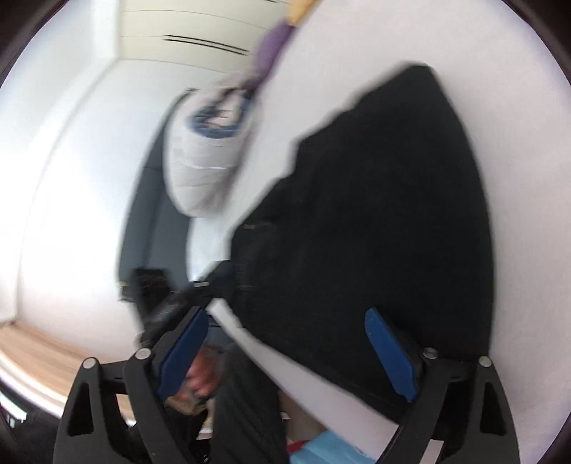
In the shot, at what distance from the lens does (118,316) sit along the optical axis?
1.254 meters

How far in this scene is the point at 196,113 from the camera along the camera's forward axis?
67.1cm

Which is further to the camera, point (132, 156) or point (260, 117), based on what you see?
point (132, 156)

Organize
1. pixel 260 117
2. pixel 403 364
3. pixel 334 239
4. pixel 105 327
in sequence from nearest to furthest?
pixel 403 364 < pixel 334 239 < pixel 260 117 < pixel 105 327

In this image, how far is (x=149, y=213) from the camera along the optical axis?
4.596 ft

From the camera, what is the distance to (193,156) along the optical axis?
2.279 ft

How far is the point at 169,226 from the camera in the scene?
4.714 feet

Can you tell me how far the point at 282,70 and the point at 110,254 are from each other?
5.426 ft

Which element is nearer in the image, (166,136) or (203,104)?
(203,104)

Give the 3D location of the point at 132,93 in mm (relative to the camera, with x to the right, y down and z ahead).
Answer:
(-1575, -1583, 1420)

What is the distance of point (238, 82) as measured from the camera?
0.905 metres

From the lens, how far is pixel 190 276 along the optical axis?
132.2 centimetres

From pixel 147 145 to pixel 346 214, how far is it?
2.030 m

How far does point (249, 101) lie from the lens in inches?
34.07

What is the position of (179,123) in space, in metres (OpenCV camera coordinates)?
(-0.454, -0.533, 0.758)

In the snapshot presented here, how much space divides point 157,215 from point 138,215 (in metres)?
0.158

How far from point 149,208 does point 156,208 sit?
0.057 metres
